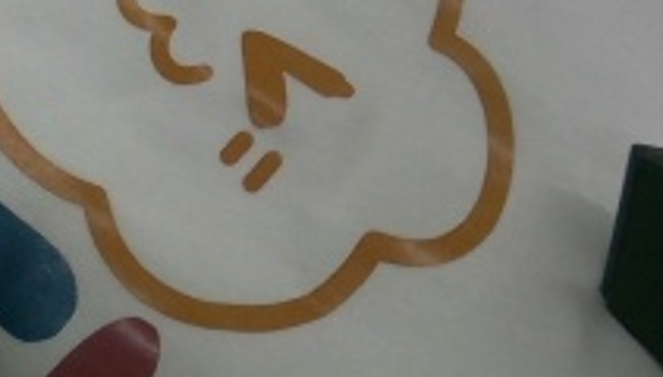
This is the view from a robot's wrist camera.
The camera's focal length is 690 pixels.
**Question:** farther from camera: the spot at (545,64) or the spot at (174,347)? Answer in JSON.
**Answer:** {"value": "spot at (545,64)"}

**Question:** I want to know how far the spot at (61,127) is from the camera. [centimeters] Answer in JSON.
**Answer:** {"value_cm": 10.1}

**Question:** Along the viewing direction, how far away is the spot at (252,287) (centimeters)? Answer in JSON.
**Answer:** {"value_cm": 9.8}

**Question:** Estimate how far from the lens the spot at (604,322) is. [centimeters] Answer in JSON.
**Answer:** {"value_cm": 10.2}

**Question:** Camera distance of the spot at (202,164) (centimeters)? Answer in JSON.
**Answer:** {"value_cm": 10.4}

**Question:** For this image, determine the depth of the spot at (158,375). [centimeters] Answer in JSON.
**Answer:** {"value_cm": 9.3}

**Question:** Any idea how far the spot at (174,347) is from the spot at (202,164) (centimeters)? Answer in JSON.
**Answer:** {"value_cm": 2.7}

